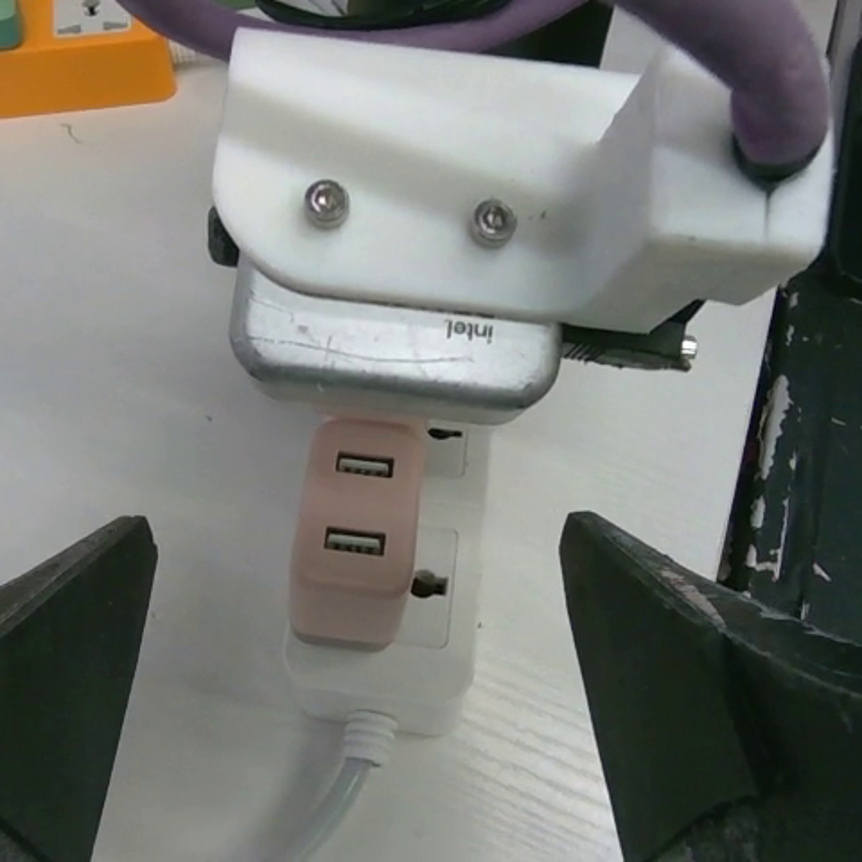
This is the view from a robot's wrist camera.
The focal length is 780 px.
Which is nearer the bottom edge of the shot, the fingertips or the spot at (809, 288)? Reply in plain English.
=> The fingertips are closer to the bottom edge than the spot at (809, 288).
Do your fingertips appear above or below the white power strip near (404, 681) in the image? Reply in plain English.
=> In the image, the fingertips are above the white power strip near (404, 681).
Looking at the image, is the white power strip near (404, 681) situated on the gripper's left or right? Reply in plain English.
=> Should be right.
